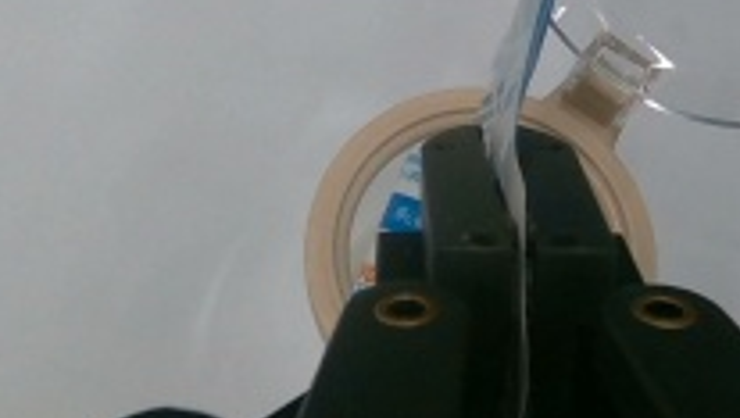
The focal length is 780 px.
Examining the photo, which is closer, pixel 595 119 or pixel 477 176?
pixel 477 176

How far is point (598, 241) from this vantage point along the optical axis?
87 mm

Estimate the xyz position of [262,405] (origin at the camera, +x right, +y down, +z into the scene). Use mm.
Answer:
(-34, 63, 252)

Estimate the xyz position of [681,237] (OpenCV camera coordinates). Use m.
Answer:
(0.112, 0.010, 0.271)

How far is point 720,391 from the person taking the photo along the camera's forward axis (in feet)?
0.212

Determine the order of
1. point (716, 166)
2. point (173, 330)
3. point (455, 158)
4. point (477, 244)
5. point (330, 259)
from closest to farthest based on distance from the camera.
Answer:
point (477, 244)
point (455, 158)
point (330, 259)
point (173, 330)
point (716, 166)

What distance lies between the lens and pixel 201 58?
0.938 feet

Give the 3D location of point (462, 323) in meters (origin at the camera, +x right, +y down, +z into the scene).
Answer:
(0.010, 0.012, 0.078)

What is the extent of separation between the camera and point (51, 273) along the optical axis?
263 mm

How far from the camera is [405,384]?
6.9 centimetres

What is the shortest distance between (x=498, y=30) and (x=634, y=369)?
239 mm

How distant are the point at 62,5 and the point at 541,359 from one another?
0.258 metres

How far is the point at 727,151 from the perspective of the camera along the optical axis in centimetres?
28.1

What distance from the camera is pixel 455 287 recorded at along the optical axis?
0.088 meters

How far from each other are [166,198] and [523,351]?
0.204 meters

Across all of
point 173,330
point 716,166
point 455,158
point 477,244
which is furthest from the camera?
point 716,166

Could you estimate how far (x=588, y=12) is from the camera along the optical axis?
0.547 feet

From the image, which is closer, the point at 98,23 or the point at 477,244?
the point at 477,244

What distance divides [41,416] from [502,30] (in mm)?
206

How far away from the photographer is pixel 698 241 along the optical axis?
0.271m

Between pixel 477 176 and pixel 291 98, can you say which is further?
pixel 291 98

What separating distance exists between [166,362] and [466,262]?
0.189 metres

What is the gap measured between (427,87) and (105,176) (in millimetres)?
116
